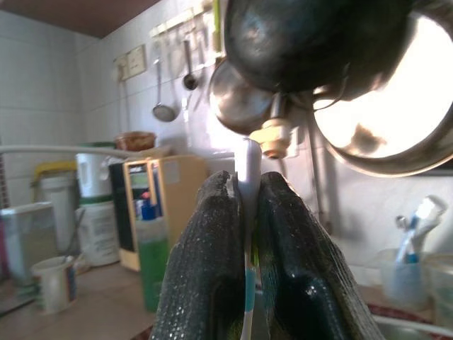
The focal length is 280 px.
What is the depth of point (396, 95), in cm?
40.3
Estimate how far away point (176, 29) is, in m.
0.740
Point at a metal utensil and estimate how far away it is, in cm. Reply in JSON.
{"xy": [191, 81], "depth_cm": 72.9}
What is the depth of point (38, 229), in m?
0.743
